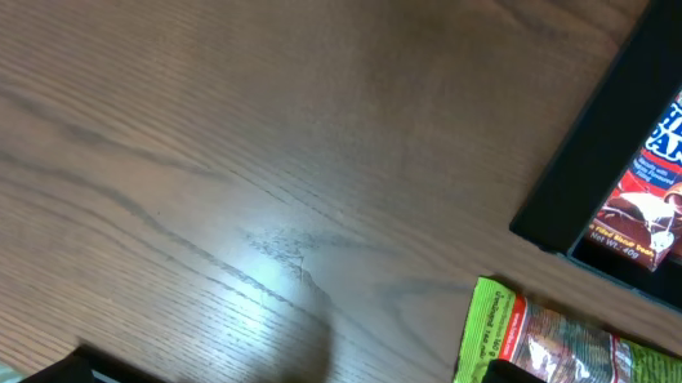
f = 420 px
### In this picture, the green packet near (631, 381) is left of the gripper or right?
right

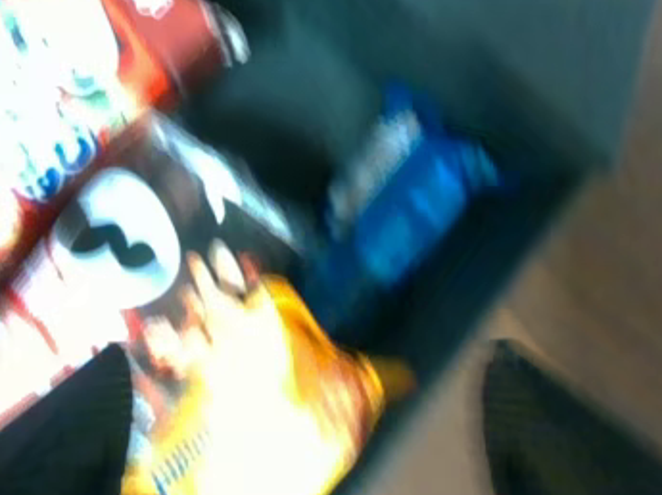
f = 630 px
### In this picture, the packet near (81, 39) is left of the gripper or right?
left

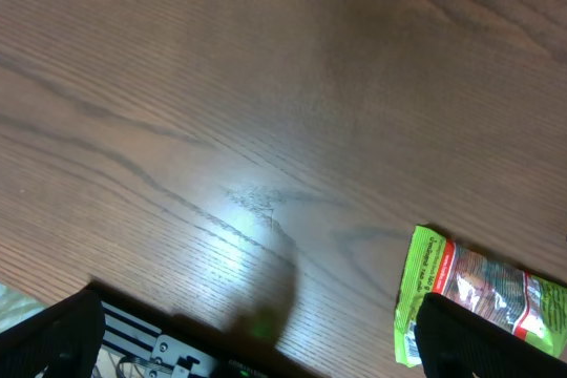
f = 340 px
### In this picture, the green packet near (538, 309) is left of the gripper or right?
right

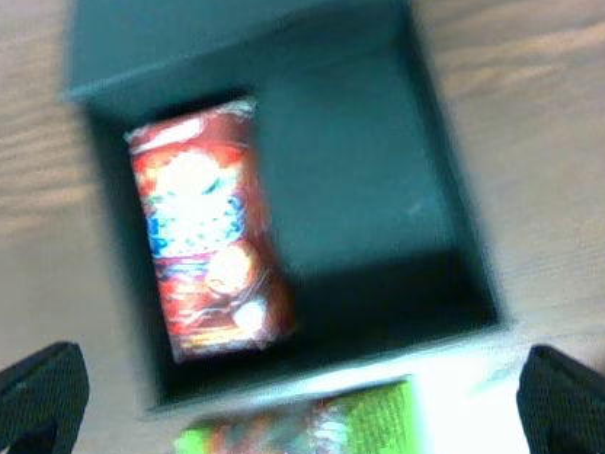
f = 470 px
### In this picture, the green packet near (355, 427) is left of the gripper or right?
right

